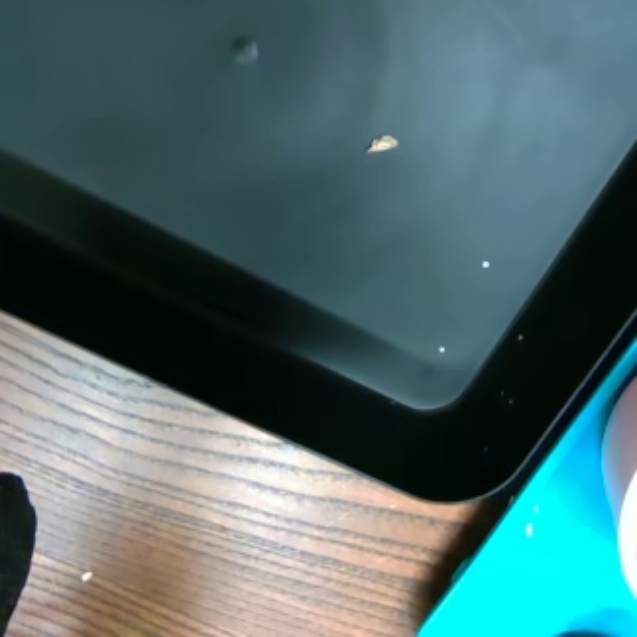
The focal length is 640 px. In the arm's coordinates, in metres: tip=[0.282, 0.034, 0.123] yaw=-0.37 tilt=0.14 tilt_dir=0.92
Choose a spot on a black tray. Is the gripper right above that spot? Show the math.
Black tray: at (431, 413)
Spot straight below the gripper: (322, 266)
Offset right in the picture ≈ 0.041 m
Offset up in the picture ≈ -0.057 m
Picture right, in the arm's axes = (cos(yaw), sin(yaw)) = (cos(-0.37), sin(-0.37)) = (0.932, -0.362)
Picture up, in the arm's axes = (-sin(yaw), cos(yaw)) = (0.362, 0.932)
Move = offset right · picture right + offset up · picture up = 0.041 · (0.932, -0.362) + (-0.057) · (0.362, 0.932) = (0.018, -0.068) m
Goal = tip + move = (0.282, 0.034) + (0.018, -0.068) = (0.300, -0.034) m
Length of the move = √(0.018² + (-0.068)²) = 0.070 m
Lined up (within 0.02 m)? 0.070 ≥ 0.02, so no
